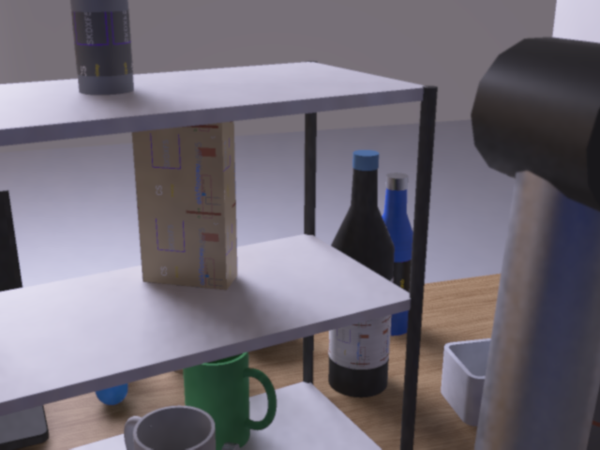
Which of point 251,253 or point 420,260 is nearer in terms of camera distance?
point 420,260

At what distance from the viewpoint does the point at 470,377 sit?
843 millimetres

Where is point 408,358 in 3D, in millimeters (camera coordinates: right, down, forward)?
(104, 129, 714)

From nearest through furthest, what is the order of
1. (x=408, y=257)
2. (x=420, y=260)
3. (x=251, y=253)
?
(x=420, y=260)
(x=251, y=253)
(x=408, y=257)

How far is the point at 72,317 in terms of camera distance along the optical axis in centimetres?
65.1

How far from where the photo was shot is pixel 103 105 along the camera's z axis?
21.60 inches

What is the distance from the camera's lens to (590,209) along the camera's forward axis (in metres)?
0.301

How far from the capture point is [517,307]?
0.327 m

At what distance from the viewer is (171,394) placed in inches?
35.97

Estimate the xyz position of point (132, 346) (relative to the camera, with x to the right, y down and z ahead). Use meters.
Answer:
(-0.138, 0.100, 0.603)

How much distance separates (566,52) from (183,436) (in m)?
0.552

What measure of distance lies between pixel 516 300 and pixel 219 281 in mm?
417

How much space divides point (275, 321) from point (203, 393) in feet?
0.536

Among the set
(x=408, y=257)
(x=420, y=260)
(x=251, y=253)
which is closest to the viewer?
(x=420, y=260)

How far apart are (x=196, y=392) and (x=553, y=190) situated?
1.773 feet

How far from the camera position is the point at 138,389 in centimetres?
92.3

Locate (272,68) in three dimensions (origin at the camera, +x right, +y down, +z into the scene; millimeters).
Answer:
(-28, -158, 742)

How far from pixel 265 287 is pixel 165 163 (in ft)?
0.505

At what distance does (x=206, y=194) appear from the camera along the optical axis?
2.229 feet

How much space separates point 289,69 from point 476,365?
1.475 ft

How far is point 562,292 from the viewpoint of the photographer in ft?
1.026

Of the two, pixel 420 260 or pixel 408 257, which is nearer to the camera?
pixel 420 260
